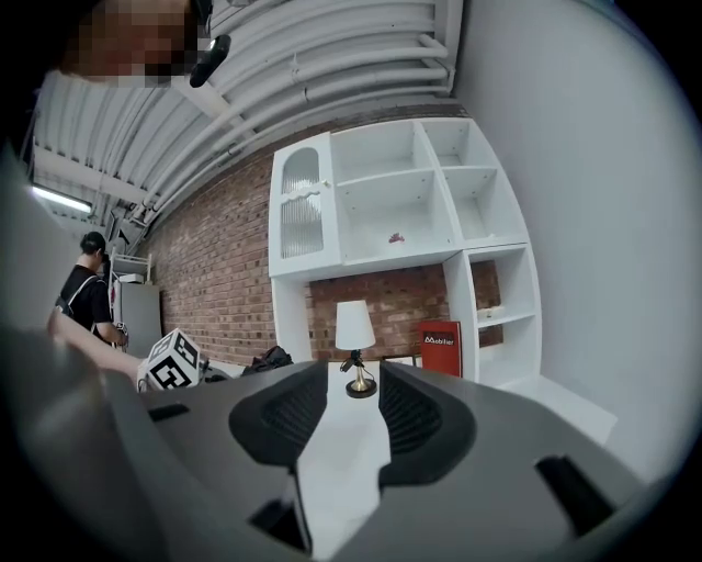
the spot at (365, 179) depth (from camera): 0.581 metres.
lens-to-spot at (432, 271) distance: 0.795 metres.
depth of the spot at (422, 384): 0.073 metres.
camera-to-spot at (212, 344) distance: 1.092 metres.
